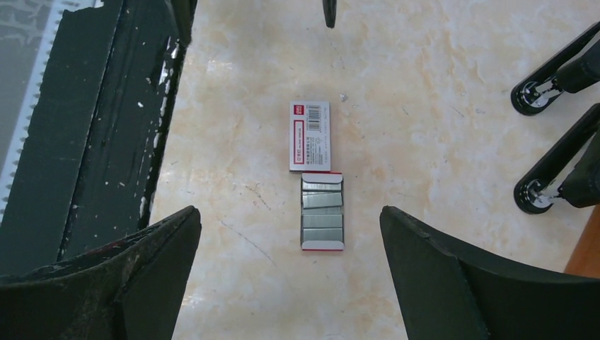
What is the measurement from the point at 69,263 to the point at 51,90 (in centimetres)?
28.6

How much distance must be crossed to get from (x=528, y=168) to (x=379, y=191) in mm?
160

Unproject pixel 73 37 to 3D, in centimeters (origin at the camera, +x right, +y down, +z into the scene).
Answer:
(-22.2, -13.1, 29.6)

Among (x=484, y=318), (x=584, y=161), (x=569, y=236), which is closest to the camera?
(x=484, y=318)

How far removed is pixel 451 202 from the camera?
301mm

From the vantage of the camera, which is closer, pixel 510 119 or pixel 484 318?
pixel 484 318

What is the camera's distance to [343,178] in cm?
29.3

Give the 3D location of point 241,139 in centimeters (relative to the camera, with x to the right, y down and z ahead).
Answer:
(-5.7, -3.2, 29.8)

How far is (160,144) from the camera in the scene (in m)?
0.292

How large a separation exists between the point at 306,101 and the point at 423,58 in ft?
0.458

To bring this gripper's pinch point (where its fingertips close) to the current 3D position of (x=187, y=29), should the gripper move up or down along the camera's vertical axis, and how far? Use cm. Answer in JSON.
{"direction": "up", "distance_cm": 10.8}

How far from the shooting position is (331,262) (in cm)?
28.4

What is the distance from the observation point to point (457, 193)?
0.993 ft

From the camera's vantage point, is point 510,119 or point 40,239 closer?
point 40,239

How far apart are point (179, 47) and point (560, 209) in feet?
1.380

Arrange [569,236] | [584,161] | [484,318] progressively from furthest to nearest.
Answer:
[569,236] → [584,161] → [484,318]

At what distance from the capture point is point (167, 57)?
0.306 metres

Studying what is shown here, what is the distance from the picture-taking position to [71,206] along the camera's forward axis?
273mm

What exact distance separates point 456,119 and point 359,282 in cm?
19.2

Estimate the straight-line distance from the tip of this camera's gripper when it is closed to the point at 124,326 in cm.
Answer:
8.3

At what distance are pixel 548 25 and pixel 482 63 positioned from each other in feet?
0.318

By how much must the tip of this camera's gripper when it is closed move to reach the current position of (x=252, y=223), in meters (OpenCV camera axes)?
(-0.040, 0.027, 0.136)

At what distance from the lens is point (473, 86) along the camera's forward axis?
0.323 m

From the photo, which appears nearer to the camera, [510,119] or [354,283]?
[354,283]

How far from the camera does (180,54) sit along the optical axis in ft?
1.010

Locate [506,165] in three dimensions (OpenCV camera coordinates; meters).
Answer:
(0.212, -0.007, 0.311)

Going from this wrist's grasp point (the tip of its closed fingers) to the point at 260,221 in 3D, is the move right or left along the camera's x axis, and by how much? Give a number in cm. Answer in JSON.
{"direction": "left", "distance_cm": 3.4}
